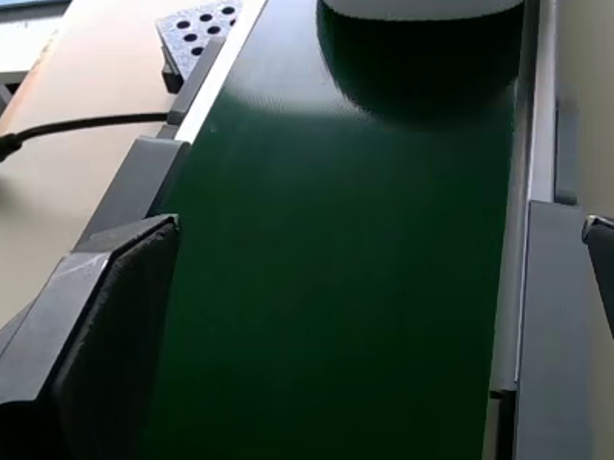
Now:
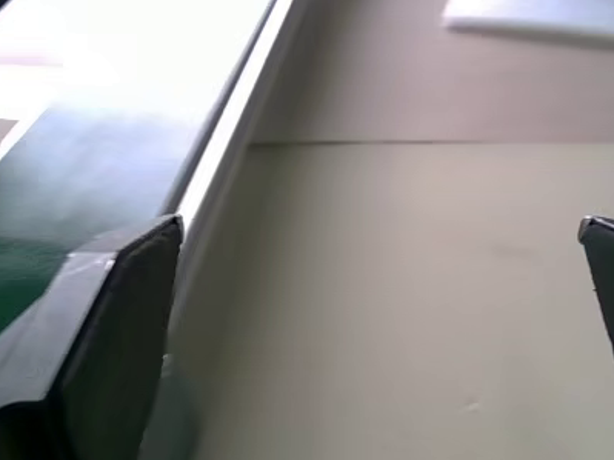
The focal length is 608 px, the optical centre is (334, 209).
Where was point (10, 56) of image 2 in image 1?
out of view
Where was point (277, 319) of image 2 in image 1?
[589, 131]
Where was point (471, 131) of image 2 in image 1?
out of view
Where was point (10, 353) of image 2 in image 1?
on the gripper
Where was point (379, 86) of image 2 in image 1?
out of view
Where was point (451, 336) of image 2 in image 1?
out of view
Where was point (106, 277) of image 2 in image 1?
on the gripper
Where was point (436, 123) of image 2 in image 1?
out of view
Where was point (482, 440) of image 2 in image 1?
out of view
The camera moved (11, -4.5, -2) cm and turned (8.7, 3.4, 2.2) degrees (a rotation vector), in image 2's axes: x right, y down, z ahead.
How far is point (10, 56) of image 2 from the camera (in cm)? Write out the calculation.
Same point in image 1: out of view, so can't triangulate
Depth by eye ≈ 43.2 cm
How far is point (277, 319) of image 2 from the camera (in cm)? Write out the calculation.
Same point in image 1: (589, 131)
Lens distortion: small
Corrected for the turn = (589, 131) rotated by (-8.7, -3.4, -2.2) degrees = (544, 216)
Disparity in x = 544 - 277 = 267 px
Pixels from centre = 544 - 334 = 210 px
Depth = (focal length · move right - pixels from centre · move ahead) / disparity = (608 · 11 - 210 · (-2)) / 267 = (6688 - (-420)) / 267 = 7108 / 267 = 26.6 cm
